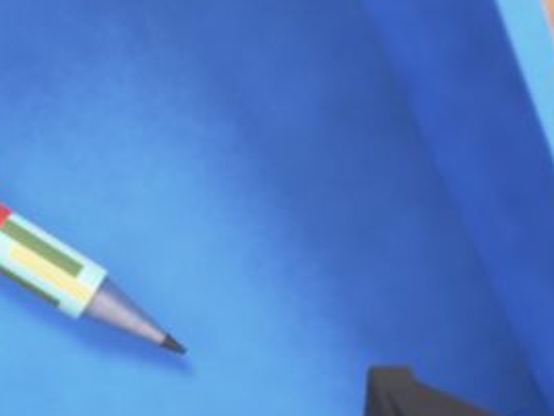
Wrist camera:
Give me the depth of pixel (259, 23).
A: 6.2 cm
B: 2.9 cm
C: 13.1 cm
C

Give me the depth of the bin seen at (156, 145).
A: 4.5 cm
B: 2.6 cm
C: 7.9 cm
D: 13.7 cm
D

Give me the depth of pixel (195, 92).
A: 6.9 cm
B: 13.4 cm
B

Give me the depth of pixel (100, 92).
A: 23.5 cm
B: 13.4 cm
B

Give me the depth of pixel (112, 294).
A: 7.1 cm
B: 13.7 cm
B

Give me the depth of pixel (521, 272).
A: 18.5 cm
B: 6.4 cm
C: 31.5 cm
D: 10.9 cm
D

